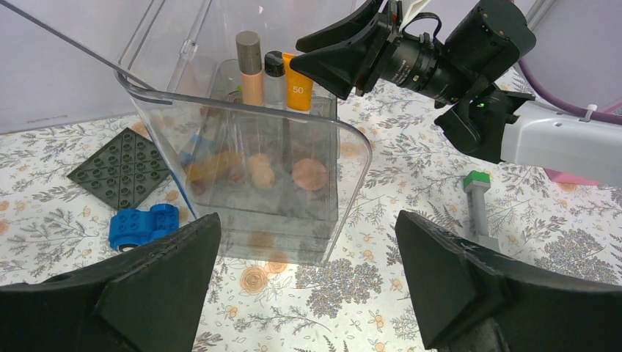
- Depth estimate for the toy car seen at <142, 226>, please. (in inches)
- Roughly 17.7 in.
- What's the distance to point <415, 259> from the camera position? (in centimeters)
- It's about 12.3 cm away.
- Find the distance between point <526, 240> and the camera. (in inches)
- Close to 21.0 in.
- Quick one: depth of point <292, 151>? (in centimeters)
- Estimated at 23.3 cm.
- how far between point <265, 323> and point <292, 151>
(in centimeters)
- About 29.9 cm.
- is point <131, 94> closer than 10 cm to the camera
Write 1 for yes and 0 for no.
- 0
